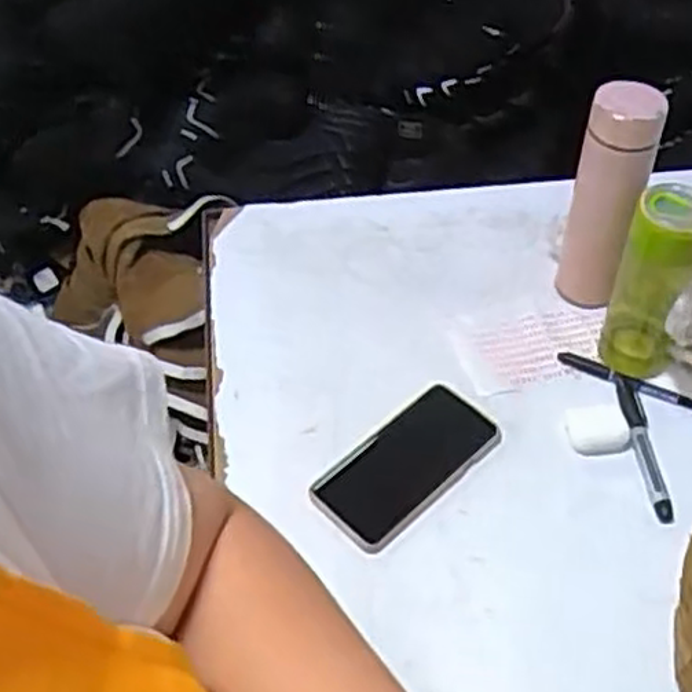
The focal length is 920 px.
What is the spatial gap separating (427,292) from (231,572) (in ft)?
2.103

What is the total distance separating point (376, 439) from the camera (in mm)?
831

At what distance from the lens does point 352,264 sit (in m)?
1.001

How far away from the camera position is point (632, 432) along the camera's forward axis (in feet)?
2.691

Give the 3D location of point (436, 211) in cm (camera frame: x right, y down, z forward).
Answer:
(10.6, -15.8, 105.6)

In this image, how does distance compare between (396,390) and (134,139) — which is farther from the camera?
(134,139)

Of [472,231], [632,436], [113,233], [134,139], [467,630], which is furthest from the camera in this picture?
[134,139]

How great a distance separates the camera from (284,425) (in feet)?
2.755

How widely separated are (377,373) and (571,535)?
233mm

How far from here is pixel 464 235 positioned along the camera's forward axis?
103.0 cm

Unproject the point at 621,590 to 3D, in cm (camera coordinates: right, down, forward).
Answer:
(21.3, 18.7, 72.7)

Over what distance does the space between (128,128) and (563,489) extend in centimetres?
131.2

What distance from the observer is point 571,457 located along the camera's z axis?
816 mm

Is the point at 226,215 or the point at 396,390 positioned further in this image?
the point at 226,215

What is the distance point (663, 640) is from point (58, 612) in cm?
56.8

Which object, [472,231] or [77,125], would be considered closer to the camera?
[472,231]

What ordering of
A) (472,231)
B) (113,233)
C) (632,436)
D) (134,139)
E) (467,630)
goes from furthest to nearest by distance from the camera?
(134,139) → (113,233) → (472,231) → (632,436) → (467,630)

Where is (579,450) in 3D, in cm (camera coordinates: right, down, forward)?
(20.7, 9.1, 81.9)

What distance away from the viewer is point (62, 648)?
0.251 meters

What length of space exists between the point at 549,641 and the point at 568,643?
14mm

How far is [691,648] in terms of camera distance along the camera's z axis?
60.9cm

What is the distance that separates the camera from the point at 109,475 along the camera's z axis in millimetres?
313

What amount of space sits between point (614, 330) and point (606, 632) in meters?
0.306
